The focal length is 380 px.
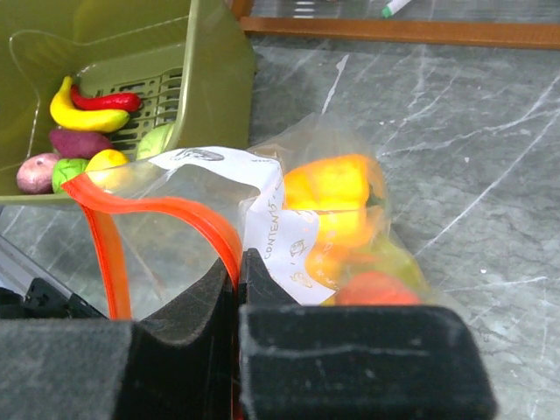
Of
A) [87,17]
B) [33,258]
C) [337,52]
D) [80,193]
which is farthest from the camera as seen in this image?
[33,258]

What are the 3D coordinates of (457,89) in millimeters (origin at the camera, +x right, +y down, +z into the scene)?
(181, -124, 399)

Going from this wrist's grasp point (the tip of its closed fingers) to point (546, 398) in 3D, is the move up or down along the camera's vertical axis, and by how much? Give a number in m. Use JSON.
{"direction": "down", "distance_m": 0.138}

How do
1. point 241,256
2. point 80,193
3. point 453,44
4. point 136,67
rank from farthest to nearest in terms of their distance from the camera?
point 136,67, point 453,44, point 80,193, point 241,256

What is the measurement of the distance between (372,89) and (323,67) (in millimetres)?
69

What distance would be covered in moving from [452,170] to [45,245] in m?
0.592

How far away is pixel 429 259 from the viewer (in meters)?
0.378

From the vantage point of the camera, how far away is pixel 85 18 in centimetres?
49.9

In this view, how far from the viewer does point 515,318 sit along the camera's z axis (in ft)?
1.127

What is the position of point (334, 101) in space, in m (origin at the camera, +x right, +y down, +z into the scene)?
(0.063, -0.126, 0.447)

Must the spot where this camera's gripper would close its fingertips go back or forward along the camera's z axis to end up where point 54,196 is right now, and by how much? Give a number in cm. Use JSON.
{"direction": "forward", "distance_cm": 20.0}

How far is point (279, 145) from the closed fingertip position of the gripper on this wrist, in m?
0.316

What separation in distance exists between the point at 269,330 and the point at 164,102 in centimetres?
53.1

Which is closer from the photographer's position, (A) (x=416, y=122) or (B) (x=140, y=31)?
(A) (x=416, y=122)

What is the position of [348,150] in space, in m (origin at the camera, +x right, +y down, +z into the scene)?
(0.074, -0.064, 0.418)

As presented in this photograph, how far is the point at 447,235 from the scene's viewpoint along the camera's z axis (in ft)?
1.234

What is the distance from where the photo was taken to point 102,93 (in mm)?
569

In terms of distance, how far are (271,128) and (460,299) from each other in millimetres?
279

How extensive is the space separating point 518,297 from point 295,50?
364 millimetres

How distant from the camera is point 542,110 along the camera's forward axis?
367 mm

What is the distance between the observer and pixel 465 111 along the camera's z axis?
1.285 ft

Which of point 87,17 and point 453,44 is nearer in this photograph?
point 453,44

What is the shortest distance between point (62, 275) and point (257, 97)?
0.397 metres

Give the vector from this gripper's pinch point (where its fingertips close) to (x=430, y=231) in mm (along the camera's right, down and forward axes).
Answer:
(162, 3, 234)

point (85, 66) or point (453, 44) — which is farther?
point (85, 66)

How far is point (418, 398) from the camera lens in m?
0.029

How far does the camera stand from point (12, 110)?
531 mm
